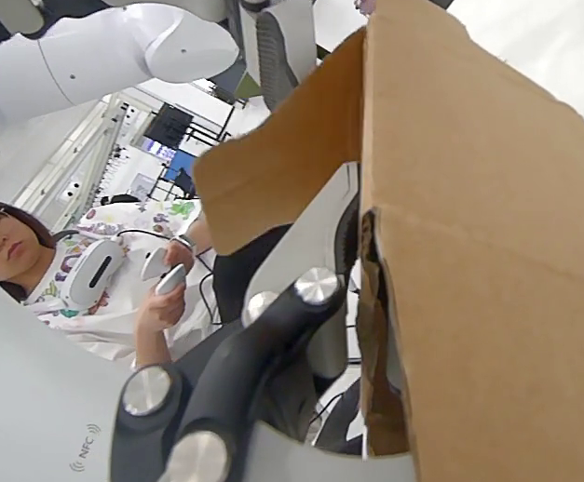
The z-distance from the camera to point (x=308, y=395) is 87 millimetres.
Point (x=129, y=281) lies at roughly 1087 millimetres from the camera.
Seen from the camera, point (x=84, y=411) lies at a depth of 461 millimetres.
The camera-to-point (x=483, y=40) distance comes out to 423 millimetres.
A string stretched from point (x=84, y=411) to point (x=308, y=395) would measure 434 millimetres.
